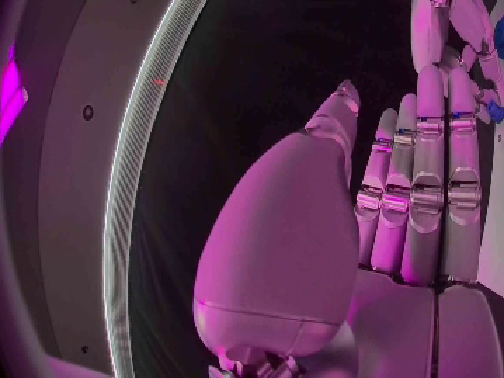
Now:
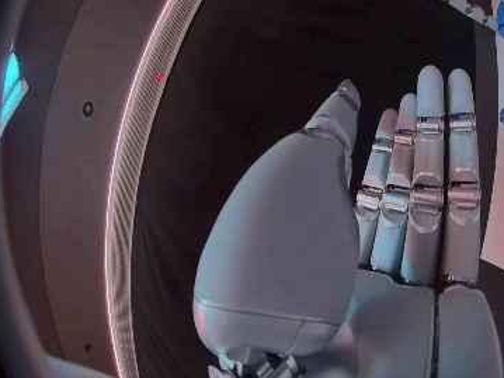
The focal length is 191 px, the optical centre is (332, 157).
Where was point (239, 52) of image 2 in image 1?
[238, 60]
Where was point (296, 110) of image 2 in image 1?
[294, 121]
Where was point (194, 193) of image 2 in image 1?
[192, 199]
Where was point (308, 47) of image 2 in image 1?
[306, 57]
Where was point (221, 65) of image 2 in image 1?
[220, 72]
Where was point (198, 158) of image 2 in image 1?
[197, 164]
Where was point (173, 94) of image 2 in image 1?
[173, 99]
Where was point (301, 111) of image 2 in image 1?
[298, 122]
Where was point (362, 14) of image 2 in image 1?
[361, 25]
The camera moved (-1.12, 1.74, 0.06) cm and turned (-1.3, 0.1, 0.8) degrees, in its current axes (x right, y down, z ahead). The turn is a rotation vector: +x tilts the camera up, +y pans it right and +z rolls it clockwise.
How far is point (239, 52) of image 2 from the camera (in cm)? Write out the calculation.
Same point in image 1: (238, 60)
Lens distortion: too large to triangulate
Estimated depth ≈ 80.8 cm
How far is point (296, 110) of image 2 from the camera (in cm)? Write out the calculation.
Same point in image 1: (294, 121)
Lens distortion: too large to triangulate
Estimated depth ≈ 67.9 cm
